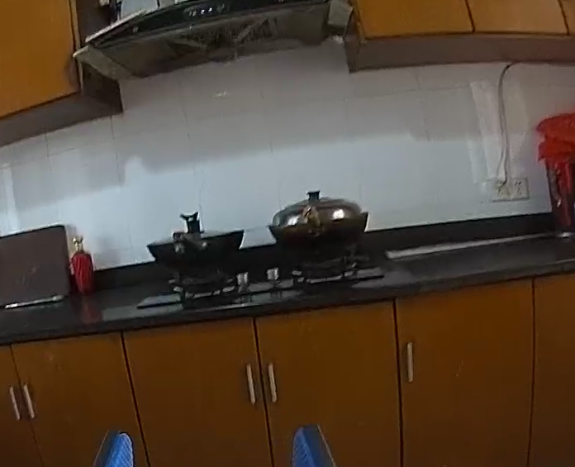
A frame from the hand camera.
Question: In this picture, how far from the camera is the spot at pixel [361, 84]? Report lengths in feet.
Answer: Depth: 6.2 ft.

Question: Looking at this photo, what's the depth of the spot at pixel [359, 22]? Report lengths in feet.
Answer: Depth: 5.0 ft.

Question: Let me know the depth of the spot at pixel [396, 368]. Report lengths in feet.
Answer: Maybe 4.4 ft.

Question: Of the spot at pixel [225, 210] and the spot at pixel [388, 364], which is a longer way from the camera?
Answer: Farther: the spot at pixel [225, 210]

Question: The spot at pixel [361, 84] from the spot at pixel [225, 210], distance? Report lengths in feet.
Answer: Looks like 2.4 ft.

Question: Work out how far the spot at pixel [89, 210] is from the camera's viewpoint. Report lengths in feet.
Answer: Somewhere near 6.4 ft.

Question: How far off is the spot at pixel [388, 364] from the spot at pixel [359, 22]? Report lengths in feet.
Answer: Just about 3.4 ft.

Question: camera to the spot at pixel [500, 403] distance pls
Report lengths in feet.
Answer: Around 4.4 ft.

